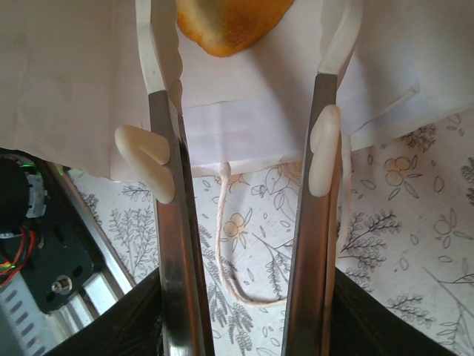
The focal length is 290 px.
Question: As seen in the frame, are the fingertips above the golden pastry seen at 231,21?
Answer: No

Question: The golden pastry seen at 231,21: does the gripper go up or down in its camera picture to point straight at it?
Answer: Up

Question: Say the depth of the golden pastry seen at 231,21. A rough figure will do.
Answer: About 7 inches

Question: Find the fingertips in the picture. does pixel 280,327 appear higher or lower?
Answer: Lower

